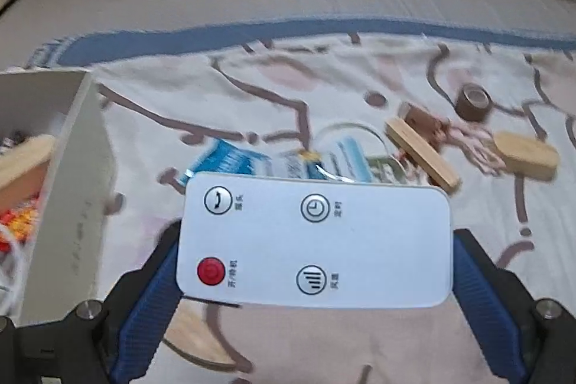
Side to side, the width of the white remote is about 38 mm.
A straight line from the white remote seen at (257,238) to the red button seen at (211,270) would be 17 mm long.
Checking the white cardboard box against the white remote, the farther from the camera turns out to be the white cardboard box.
